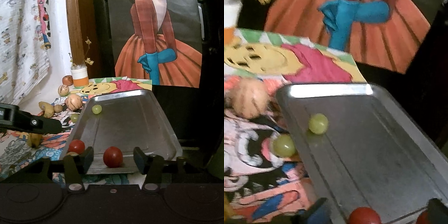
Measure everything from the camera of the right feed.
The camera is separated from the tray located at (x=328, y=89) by 39.8 cm.
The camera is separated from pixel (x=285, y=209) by 20.9 cm.
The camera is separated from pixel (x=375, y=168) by 28.9 cm.
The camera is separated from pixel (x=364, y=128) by 35.2 cm.
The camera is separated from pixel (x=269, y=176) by 23.7 cm.
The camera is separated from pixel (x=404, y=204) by 25.2 cm.
